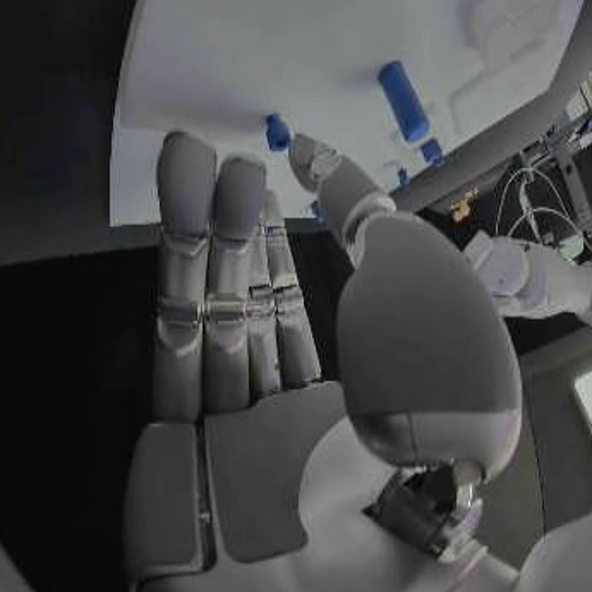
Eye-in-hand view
Estimate the distance between the camera and the surface at (127, 193). I need it in m. Tell me briefly. Roughly 0.135 m.
Is the camera more than 0.2 m away from the surface at (314, 127)? no
nearer the camera? the surface at (388, 78) or the surface at (210, 47)
Answer in a sentence. That would be the surface at (210, 47).
does the camera sit more than 0.04 m from the surface at (241, 67) yes
Could you check if the surface at (158, 110) is closer to the camera than 0.2 m? yes
